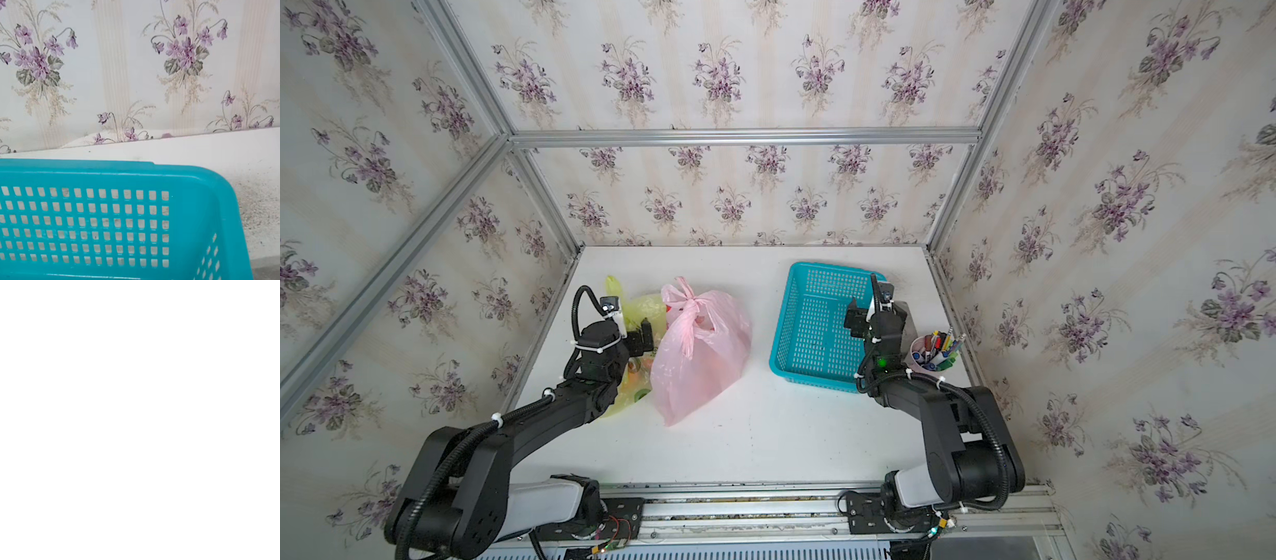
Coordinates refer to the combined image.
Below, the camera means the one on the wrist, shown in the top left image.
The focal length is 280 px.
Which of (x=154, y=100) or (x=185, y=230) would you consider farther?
(x=154, y=100)

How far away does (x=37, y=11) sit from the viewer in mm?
420

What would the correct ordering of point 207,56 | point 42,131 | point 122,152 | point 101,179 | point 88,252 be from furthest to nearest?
point 42,131 > point 207,56 > point 122,152 > point 88,252 > point 101,179

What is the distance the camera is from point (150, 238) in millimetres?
244

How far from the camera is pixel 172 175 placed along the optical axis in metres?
0.224

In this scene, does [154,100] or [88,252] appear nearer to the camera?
[88,252]

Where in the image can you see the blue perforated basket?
[76, 225]

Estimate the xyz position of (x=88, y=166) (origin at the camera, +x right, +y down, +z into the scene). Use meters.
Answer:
(-0.042, 0.021, 0.236)

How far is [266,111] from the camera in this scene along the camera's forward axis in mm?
513

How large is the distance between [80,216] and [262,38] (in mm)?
388

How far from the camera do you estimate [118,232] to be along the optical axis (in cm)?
25.1

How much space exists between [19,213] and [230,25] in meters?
0.385

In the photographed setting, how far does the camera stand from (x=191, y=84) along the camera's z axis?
483mm

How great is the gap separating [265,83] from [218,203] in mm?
364

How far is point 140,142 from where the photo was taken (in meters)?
0.456

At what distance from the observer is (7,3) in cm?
41.4

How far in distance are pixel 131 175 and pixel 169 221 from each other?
0.173 ft

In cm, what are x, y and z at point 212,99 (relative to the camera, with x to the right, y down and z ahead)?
(13.1, -6.5, 49.8)
